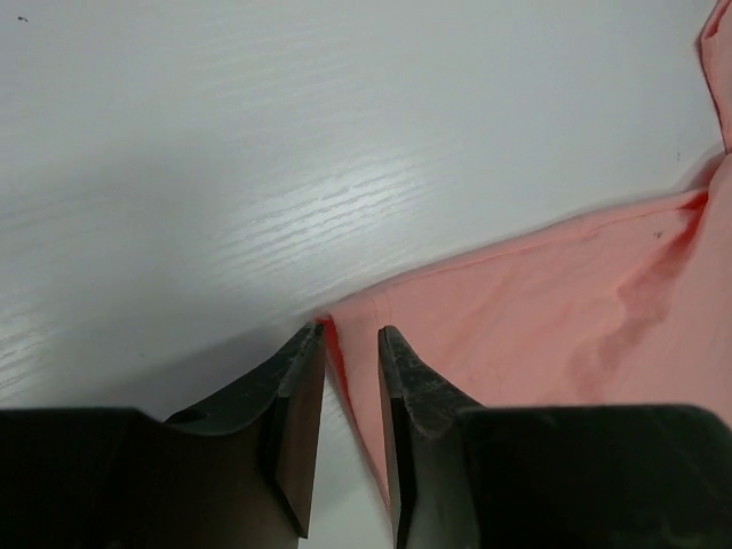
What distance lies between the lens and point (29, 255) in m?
0.12

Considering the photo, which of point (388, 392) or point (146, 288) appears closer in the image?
point (388, 392)

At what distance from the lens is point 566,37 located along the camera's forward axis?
0.818ft

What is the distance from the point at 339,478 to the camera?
172 mm

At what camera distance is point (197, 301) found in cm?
14.5

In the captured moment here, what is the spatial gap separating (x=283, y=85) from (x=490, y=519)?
0.533 ft

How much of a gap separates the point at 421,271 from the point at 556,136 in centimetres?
12.0

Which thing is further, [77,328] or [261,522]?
[77,328]

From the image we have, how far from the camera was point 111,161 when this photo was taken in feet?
0.44

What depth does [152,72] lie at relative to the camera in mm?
139

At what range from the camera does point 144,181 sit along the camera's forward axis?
0.14 meters

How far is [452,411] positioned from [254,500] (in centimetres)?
3.5

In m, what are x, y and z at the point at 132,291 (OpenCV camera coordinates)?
(-0.072, 0.003, 0.135)

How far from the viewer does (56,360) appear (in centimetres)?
12.5

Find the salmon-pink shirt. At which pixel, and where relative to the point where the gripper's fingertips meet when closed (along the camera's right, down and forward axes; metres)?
(549, 332), offset (0.102, 0.011, 0.087)

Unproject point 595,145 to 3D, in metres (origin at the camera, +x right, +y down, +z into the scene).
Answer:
(0.134, -0.080, 0.262)

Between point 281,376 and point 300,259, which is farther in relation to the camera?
point 300,259

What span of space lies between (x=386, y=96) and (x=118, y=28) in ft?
0.32
